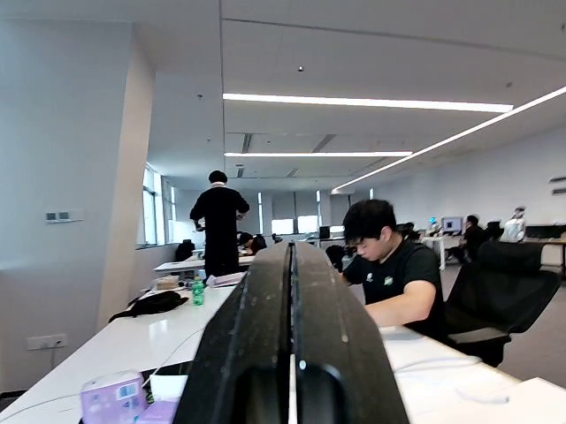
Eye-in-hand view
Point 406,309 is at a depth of 0.816 metres.
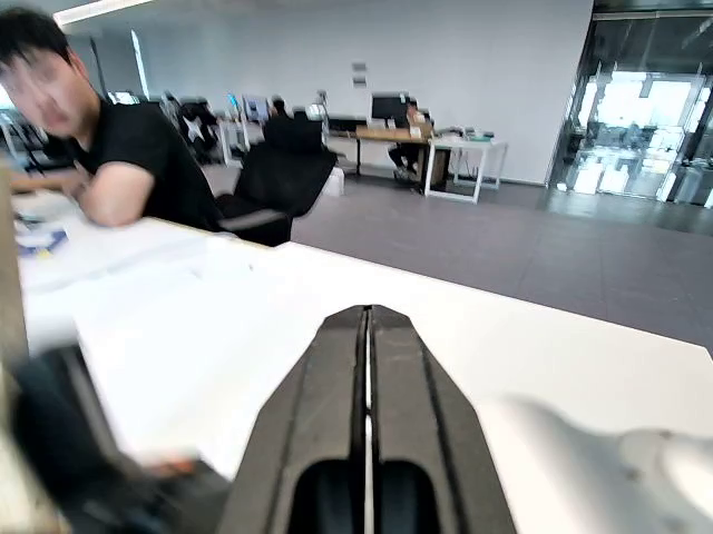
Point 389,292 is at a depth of 0.492 metres.
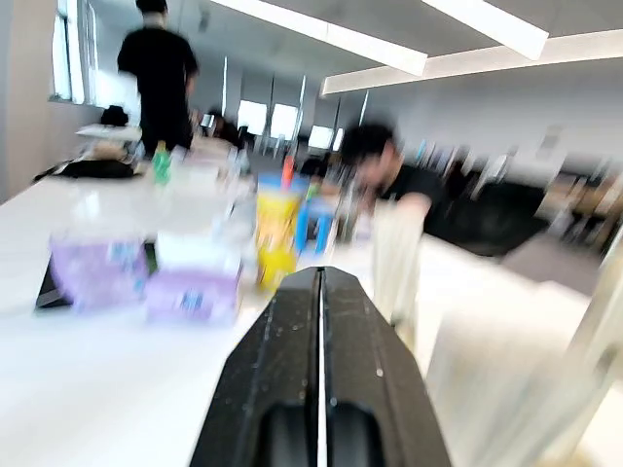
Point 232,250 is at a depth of 0.431 metres.
